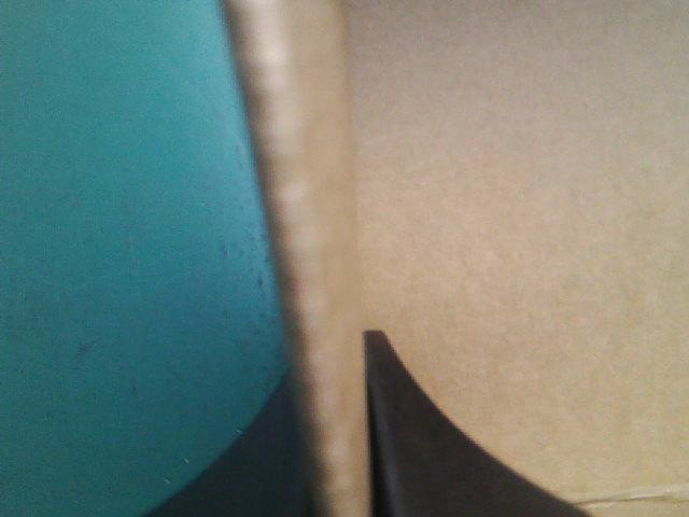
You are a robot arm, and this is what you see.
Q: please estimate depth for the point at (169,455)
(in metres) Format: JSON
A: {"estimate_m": 0.272}
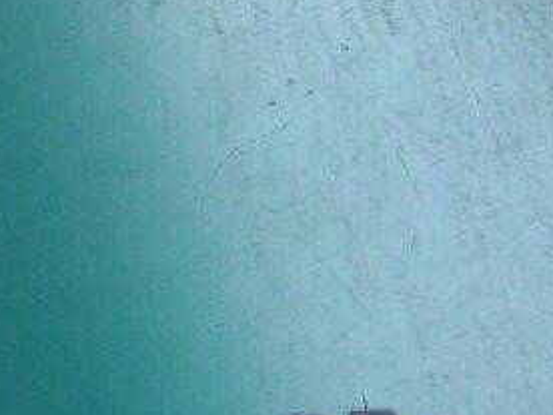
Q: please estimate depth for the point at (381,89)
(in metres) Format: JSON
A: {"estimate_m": 0.431}
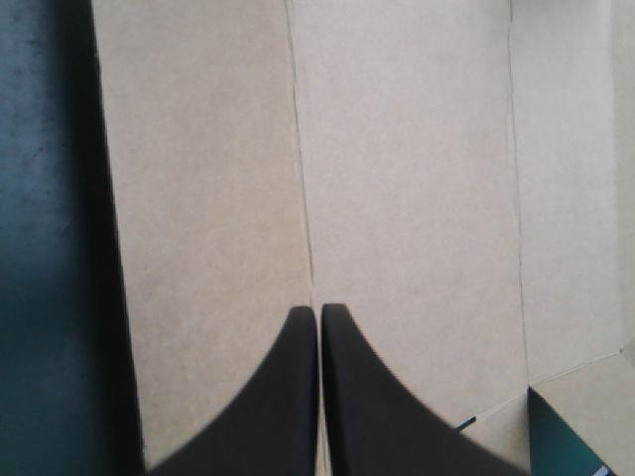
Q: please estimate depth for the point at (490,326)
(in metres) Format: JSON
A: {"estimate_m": 0.332}
